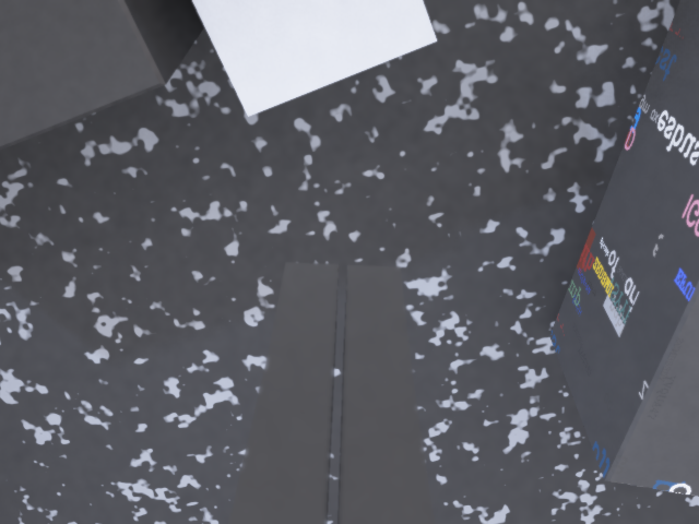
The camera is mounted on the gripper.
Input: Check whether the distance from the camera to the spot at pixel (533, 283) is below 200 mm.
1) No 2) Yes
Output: 1) No
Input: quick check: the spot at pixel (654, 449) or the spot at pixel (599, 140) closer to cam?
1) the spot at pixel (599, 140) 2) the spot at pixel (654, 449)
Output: 2) the spot at pixel (654, 449)
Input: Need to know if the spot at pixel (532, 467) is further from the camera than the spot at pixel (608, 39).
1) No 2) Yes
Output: 2) Yes
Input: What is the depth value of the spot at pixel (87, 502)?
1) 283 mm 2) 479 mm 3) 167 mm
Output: 1) 283 mm
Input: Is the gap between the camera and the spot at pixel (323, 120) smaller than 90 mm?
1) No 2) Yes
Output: 1) No
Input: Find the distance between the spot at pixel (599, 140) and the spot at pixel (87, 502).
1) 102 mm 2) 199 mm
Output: 2) 199 mm
